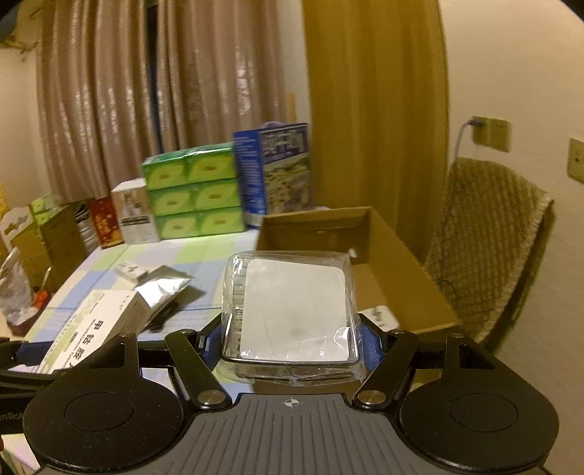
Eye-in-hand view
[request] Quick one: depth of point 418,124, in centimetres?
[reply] The depth is 74.5 centimetres.
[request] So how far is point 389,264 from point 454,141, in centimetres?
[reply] approx 64.8 centimetres
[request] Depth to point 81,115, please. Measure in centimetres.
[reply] Roughly 118.3 centimetres from the viewpoint.
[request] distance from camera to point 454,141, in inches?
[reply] 29.2 inches, roughly.
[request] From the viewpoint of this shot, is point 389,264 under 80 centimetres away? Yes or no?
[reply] Yes
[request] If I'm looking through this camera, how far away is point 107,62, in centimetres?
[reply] It's roughly 106.4 centimetres from the lens.
